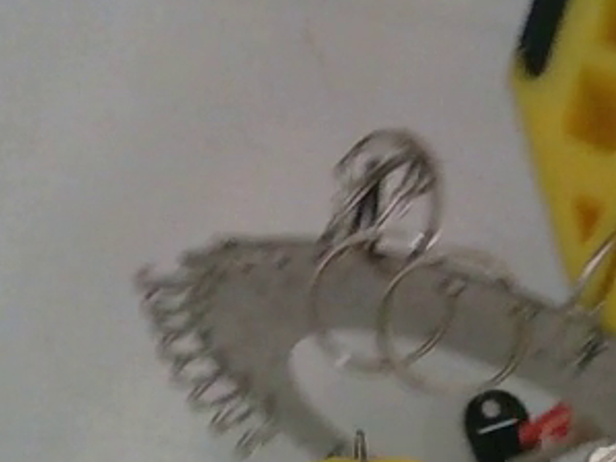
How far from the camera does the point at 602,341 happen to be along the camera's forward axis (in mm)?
115

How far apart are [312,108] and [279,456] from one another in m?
0.130

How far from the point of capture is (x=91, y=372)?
0.267m

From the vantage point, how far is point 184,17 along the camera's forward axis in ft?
1.071

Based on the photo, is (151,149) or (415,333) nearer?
(415,333)

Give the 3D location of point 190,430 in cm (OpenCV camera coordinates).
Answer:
(-3.7, 6.3, 26.0)

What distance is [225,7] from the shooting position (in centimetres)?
33.0

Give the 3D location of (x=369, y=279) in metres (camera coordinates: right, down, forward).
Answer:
(0.010, 0.008, 0.128)

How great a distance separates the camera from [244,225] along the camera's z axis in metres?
0.290

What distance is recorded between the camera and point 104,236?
28.7 cm

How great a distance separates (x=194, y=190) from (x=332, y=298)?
0.170 m

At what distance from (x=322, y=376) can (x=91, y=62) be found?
151 mm

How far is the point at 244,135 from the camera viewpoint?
0.305 m

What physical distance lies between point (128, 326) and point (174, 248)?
3.1cm

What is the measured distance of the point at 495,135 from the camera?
1.016ft

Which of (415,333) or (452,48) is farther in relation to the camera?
(452,48)

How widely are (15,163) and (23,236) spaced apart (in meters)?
0.029

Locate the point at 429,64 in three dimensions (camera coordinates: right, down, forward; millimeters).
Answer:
(49, -67, 322)

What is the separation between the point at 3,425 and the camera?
0.849 ft

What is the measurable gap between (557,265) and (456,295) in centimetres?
17.8

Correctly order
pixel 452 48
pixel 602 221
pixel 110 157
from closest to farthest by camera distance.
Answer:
pixel 602 221, pixel 110 157, pixel 452 48

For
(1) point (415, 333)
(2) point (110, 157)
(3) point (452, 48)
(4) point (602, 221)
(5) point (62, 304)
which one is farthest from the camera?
(3) point (452, 48)

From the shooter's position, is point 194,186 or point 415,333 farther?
point 194,186
